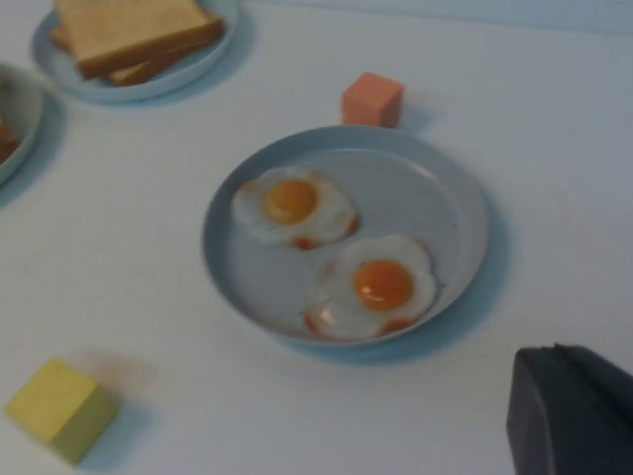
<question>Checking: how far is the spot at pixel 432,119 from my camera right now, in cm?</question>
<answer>48.5 cm.</answer>
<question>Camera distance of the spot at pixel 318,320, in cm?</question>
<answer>35.7 cm.</answer>
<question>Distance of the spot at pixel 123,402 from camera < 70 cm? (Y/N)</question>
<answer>Y.</answer>
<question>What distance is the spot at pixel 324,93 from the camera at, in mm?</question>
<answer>516 mm.</answer>
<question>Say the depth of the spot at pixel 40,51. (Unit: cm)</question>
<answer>53.3 cm.</answer>
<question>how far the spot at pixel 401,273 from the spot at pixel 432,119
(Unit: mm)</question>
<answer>169 mm.</answer>
